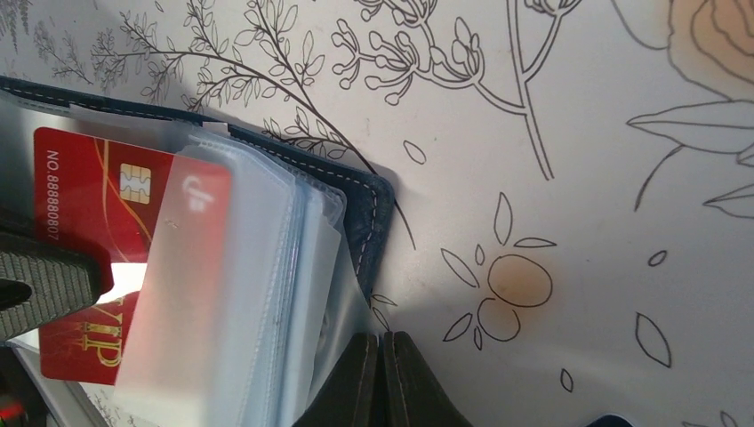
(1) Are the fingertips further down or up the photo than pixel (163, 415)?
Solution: up
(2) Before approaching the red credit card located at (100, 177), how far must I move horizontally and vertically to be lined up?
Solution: 8.2 cm left and 3.5 cm up
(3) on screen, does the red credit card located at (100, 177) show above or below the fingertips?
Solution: above
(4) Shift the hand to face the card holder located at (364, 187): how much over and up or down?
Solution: 0.6 cm left and 3.9 cm up
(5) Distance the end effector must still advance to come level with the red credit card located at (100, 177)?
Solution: approx. 2.9 cm
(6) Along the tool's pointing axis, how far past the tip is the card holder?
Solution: approx. 1.4 cm
